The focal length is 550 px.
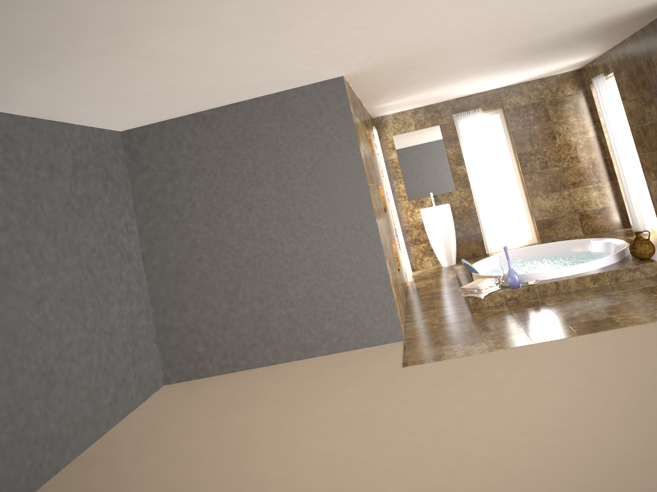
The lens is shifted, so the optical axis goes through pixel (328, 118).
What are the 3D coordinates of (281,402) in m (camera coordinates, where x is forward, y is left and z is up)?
(4.11, 0.35, -2.11)

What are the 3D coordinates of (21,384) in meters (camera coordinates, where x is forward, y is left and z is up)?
(3.58, 1.98, -1.72)

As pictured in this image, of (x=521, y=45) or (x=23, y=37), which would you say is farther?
(x=521, y=45)

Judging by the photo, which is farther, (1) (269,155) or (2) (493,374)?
(1) (269,155)

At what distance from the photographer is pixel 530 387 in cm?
341

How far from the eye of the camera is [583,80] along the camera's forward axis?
8.65 m

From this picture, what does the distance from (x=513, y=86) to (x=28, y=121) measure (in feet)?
22.8

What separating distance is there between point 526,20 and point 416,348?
295cm

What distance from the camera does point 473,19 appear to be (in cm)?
434

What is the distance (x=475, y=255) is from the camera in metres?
8.62

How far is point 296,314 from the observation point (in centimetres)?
516

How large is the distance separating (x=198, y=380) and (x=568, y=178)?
6.13m

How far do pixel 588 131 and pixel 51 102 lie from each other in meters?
7.55

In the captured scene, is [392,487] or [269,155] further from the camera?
[269,155]

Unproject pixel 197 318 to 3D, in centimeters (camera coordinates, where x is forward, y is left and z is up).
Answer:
(530, 125, -191)

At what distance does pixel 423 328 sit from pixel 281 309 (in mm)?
1355

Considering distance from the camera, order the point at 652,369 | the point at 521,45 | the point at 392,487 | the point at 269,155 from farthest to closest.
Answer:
the point at 521,45 > the point at 269,155 > the point at 652,369 > the point at 392,487

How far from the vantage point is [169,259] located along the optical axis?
5.41 m

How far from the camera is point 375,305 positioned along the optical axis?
16.6 ft

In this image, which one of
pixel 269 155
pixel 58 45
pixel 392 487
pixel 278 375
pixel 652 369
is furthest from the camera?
pixel 269 155

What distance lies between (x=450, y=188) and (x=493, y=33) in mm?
4266

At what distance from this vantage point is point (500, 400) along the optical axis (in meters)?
3.32

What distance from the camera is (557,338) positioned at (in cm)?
416
